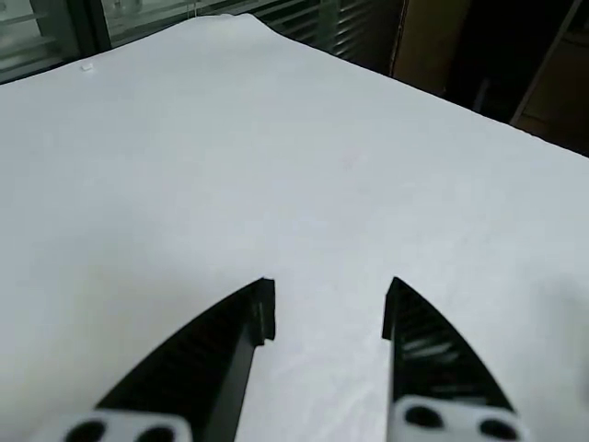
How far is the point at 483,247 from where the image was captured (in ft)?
0.942

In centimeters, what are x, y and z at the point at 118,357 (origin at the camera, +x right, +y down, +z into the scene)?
(-9.0, 7.0, 21.3)

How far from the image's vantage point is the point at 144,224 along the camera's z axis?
278 millimetres

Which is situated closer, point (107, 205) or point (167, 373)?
point (167, 373)

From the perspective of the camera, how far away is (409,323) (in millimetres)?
108

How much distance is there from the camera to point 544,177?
348 millimetres

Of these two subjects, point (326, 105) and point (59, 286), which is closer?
point (59, 286)

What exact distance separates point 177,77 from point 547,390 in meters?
0.399

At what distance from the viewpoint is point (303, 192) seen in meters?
0.312

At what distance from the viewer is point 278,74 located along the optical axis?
1.451 ft

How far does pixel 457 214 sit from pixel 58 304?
268 mm

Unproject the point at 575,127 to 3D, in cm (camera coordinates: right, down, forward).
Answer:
(64.9, -21.6, 96.1)

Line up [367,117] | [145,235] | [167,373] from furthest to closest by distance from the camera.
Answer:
[367,117]
[145,235]
[167,373]

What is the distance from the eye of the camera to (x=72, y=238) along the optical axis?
0.264m

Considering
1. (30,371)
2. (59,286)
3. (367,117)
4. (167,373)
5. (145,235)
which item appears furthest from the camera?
(367,117)

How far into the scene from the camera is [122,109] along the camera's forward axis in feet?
1.225

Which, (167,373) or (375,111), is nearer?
(167,373)

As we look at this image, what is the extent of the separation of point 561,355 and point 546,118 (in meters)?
0.978

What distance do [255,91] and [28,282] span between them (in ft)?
0.869

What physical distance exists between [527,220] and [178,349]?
29.3 centimetres

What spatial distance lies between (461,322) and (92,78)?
39.0 centimetres

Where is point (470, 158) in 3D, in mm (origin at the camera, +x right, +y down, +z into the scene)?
(152, -54, 359)

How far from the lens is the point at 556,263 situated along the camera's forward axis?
28.1 centimetres
